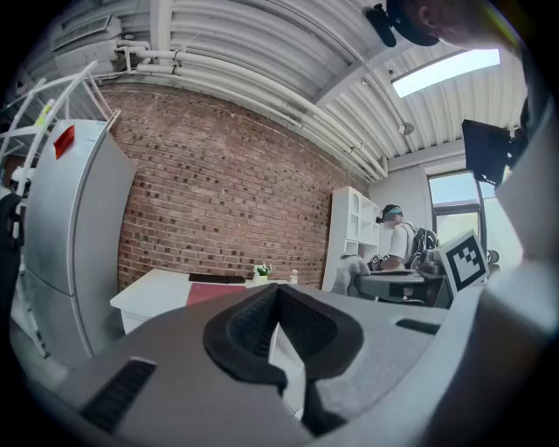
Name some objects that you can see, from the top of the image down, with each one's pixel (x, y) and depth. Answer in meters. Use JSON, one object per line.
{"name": "white shelf", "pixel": [355, 207], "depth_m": 1.543}
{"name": "white shelf", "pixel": [366, 229], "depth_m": 1.680}
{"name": "white metal rack", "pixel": [354, 230], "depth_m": 1.501}
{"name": "white shelf", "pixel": [353, 230], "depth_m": 1.492}
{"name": "white shelf", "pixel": [351, 248], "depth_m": 1.477}
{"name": "potted green plant", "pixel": [261, 271], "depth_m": 1.055}
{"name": "black keyboard", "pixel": [193, 277], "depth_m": 0.852}
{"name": "red mat", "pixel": [199, 292], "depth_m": 0.669}

